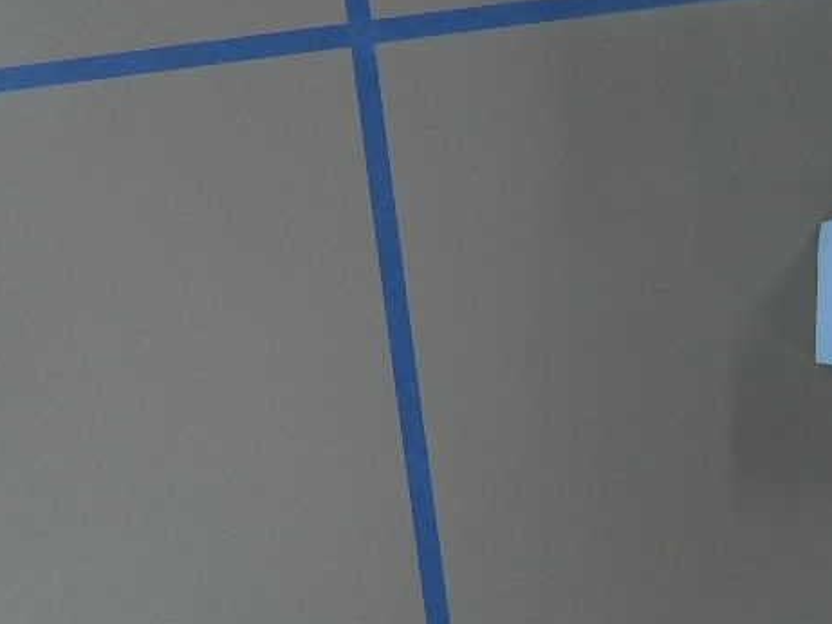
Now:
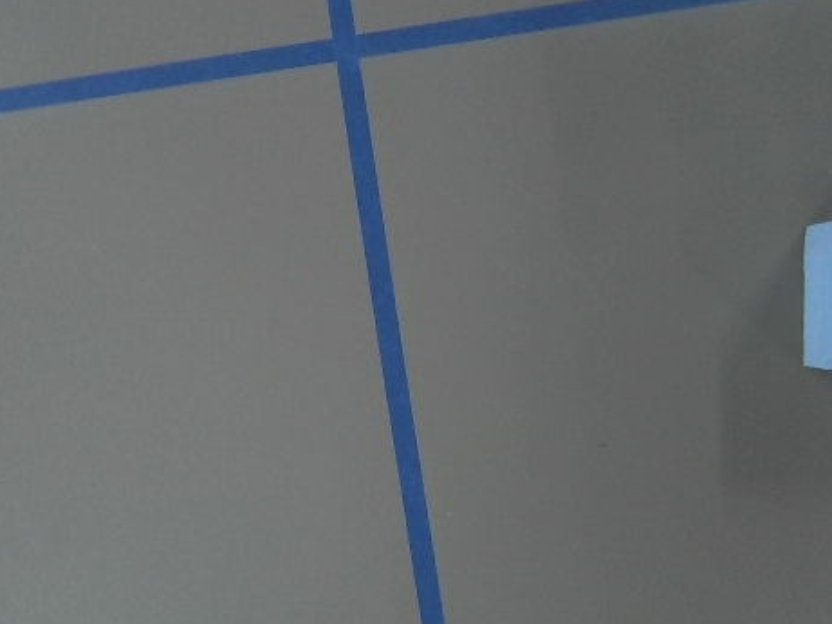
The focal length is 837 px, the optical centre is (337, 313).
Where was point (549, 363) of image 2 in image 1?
[558, 353]
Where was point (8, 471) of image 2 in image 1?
[13, 449]
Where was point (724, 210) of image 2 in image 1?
[738, 203]
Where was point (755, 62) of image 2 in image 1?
[772, 56]
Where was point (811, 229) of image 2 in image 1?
[826, 225]
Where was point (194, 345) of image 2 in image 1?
[202, 327]
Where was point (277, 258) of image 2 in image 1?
[287, 242]
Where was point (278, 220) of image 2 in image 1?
[290, 204]
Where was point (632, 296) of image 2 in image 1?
[643, 288]
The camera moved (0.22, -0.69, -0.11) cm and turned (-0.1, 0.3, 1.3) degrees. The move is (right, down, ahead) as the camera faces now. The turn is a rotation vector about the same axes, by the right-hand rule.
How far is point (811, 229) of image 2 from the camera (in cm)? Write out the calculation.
In image 1: (826, 225)
Lens distortion: small
Without the rotation = (826, 225) rotated by (0.1, -0.3, -1.3) degrees = (818, 213)
Parallax in y = 213 - 229 = -16 px
Pixels from centre = 213 - 313 = -100 px
Depth = (focal length * move down - pixels from centre * move ahead) / parallax = (837 * (-0.69) - (-100) * (-0.11)) / (-16) = (-577.53 - 11) / (-16) = -588.53 / (-16) = 36.8 cm
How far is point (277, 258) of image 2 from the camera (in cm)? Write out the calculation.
In image 1: (287, 242)
Lens distortion: small
Without the rotation = (287, 242) rotated by (0.1, -0.3, -1.3) degrees = (281, 242)
Parallax in y = 242 - 258 = -16 px
Pixels from centre = 242 - 313 = -71 px
Depth = (focal length * move down - pixels from centre * move ahead) / parallax = (837 * (-0.69) - (-71) * (-0.11)) / (-16) = (-577.53 - 7.81) / (-16) = -585.34 / (-16) = 36.6 cm
